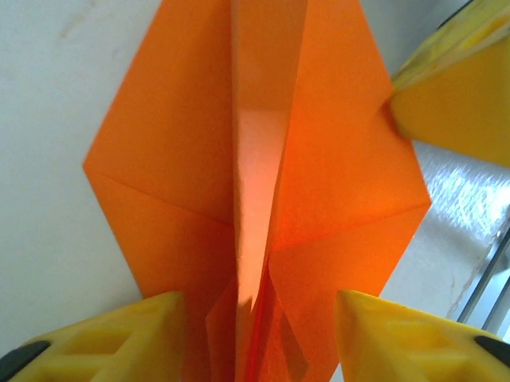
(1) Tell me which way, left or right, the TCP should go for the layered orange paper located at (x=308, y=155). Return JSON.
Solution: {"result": "right"}
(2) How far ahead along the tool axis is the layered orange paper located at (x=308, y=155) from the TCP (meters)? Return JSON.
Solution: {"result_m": 0.039}
